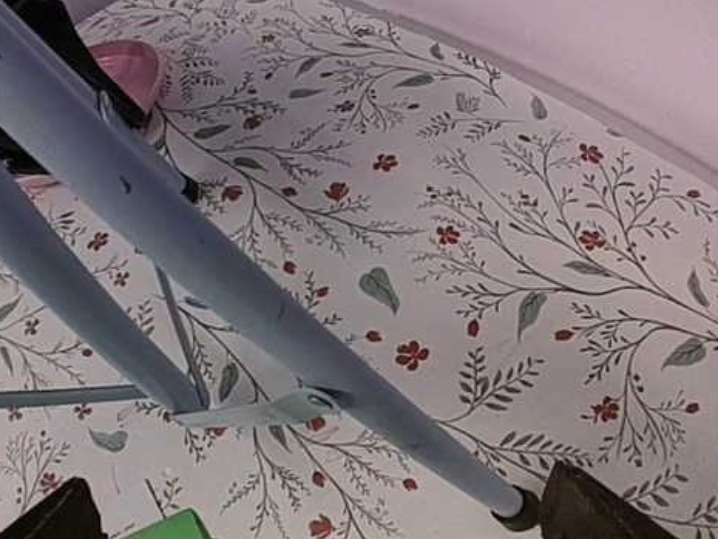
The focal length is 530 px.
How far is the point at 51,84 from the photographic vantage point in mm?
71

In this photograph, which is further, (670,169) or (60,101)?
(670,169)

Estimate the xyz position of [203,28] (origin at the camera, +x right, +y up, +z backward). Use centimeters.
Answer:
(-16.2, 25.4, -49.9)

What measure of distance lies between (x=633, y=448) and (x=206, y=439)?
0.220 m

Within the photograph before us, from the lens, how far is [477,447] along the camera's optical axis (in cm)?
24.5

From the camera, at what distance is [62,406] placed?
276mm

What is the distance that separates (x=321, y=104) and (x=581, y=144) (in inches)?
7.86

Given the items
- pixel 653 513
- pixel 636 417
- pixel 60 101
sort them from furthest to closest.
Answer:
pixel 636 417 > pixel 653 513 > pixel 60 101

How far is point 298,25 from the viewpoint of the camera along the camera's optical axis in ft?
1.554

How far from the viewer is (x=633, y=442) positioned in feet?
0.764

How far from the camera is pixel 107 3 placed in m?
0.645

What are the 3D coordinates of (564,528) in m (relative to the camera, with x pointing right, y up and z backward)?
(0.042, -0.053, -0.093)

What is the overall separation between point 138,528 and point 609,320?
0.275 meters

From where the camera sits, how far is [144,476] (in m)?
0.250

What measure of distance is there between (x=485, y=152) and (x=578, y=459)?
21.0 cm

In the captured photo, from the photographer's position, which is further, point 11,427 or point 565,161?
point 565,161

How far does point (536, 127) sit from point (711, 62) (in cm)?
13.9

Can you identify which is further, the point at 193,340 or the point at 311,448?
the point at 193,340

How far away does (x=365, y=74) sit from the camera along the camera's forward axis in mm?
414

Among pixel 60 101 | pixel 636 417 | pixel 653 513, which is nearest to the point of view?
pixel 60 101

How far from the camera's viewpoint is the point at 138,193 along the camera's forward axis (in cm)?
8.2

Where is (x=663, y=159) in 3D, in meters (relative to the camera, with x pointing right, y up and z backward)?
(0.219, 0.075, -0.329)

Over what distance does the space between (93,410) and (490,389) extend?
0.731 feet
